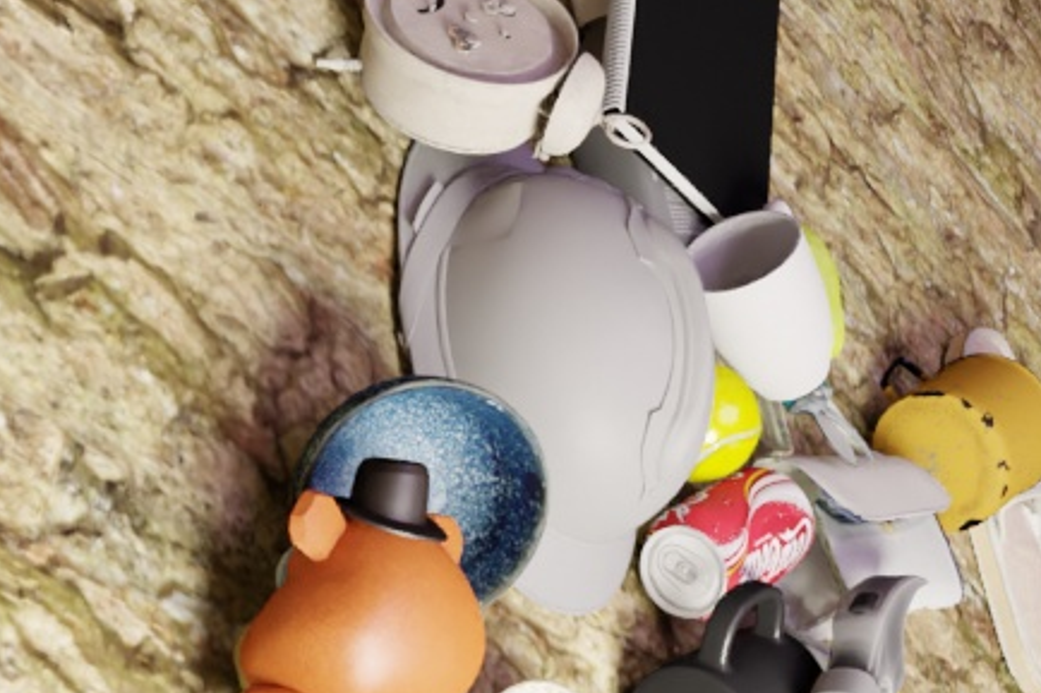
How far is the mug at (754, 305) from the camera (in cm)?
122.3
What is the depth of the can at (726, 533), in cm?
119.7
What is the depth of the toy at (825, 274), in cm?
134.6
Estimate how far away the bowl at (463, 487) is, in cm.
97.1
